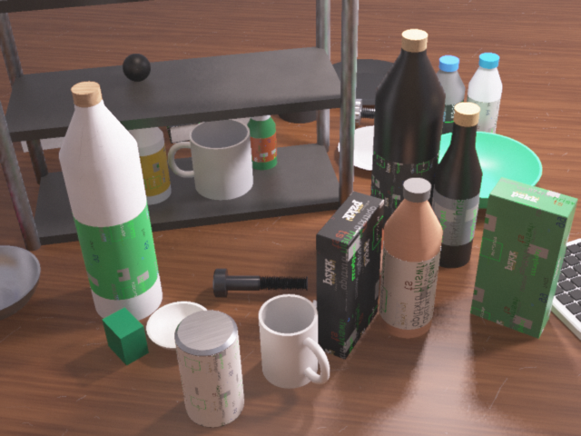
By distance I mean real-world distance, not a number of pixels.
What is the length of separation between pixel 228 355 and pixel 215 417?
88 mm

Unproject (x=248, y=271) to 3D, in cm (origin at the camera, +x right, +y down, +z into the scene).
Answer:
(-5.8, 7.3, 105.9)

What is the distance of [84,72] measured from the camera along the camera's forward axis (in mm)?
1138

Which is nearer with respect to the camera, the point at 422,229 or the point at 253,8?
the point at 422,229

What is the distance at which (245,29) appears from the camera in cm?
171.8

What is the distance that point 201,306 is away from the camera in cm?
97.5

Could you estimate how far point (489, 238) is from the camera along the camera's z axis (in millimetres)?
902

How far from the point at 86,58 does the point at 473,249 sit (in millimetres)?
949

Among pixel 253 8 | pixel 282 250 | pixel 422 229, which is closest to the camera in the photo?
pixel 422 229

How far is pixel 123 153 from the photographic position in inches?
33.77

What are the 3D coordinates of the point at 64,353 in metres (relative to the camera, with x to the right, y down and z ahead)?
(-0.278, 0.166, 0.944)

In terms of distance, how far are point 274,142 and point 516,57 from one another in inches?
25.08

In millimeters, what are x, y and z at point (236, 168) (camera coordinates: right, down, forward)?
(-80, -74, 1144)

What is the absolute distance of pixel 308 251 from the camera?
1090mm

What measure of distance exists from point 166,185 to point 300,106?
0.252 meters

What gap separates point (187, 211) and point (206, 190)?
45mm

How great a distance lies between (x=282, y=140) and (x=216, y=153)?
23.8 cm

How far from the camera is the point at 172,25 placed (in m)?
1.745

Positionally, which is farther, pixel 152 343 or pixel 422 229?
pixel 152 343

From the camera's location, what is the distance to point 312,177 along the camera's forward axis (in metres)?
1.212

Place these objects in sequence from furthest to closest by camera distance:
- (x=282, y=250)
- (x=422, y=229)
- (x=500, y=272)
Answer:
(x=282, y=250), (x=500, y=272), (x=422, y=229)

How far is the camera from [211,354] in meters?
0.777
